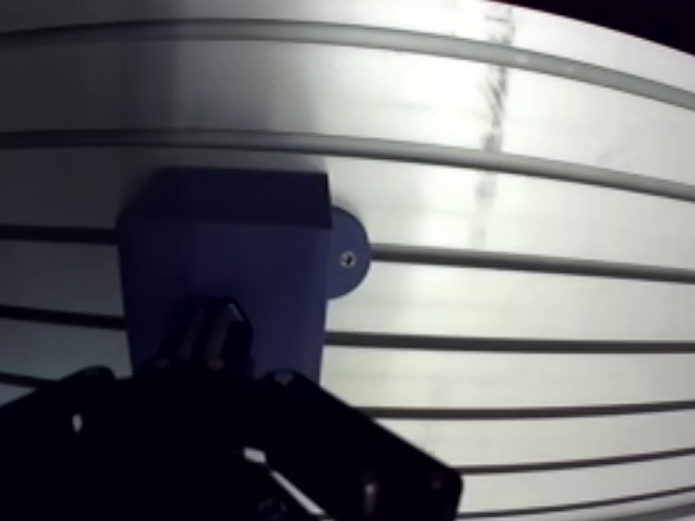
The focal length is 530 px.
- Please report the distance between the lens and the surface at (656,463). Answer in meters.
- ~0.343 m
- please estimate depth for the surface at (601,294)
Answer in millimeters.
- ~273 mm
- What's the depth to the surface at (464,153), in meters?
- ~0.241 m
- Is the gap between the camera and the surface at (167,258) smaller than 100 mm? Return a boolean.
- false
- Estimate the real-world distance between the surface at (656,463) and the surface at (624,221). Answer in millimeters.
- ~221 mm
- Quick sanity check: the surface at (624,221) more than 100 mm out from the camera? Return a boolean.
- true
